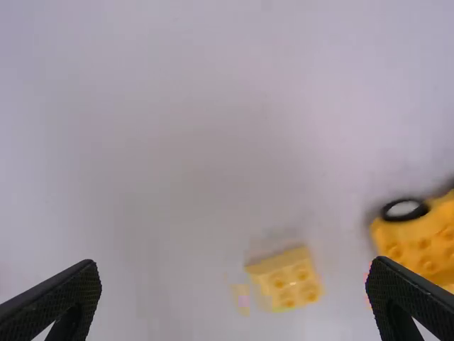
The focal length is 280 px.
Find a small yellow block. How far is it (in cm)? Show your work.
Location: (287, 280)
Endpoints: (260, 291), (314, 271)
Size in the image = √((314 - 260)² + (291 - 271)²) = 58 px
True size ≈ 4.0 cm
Depth = focal length · true size / size in the image = 280 · 4.0 / 58 = 19.3 cm
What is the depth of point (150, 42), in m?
0.19
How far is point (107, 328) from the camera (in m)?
0.24
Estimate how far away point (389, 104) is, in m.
0.18
